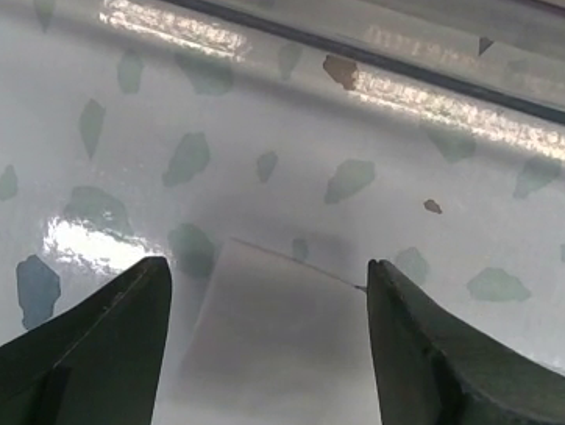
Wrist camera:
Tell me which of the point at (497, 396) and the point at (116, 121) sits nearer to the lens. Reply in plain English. The point at (497, 396), it seems.
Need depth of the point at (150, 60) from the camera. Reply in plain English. It's 15.9 cm away.
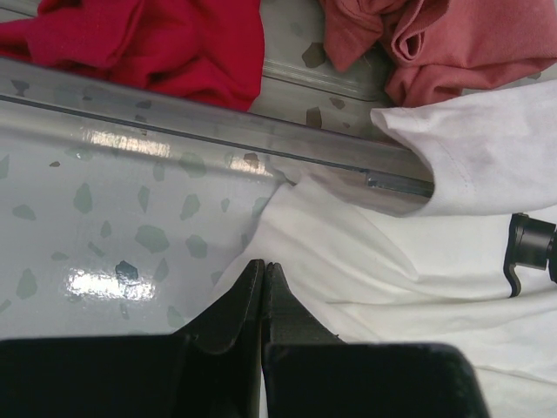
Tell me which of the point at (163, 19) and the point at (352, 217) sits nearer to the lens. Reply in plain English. The point at (163, 19), it seems.
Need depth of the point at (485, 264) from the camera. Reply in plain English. It's 25.9 cm away.
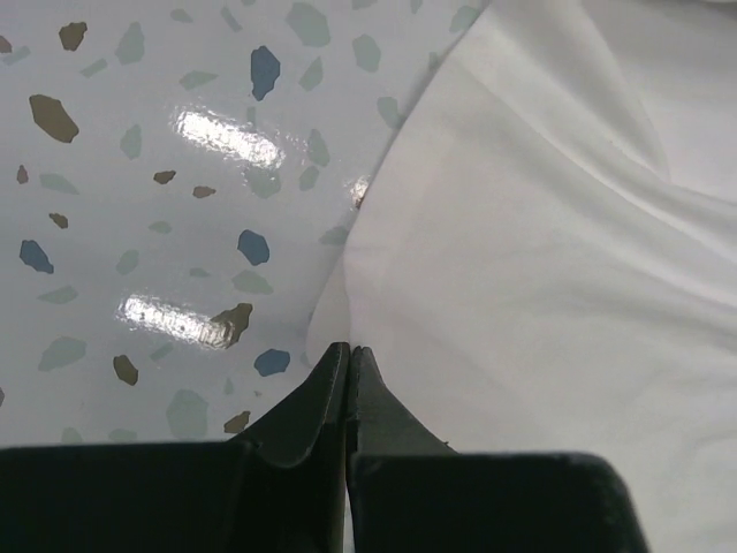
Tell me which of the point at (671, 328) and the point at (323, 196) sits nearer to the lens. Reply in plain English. The point at (323, 196), it seems.
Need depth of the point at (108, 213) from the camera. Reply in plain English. It's 18.3 cm away.
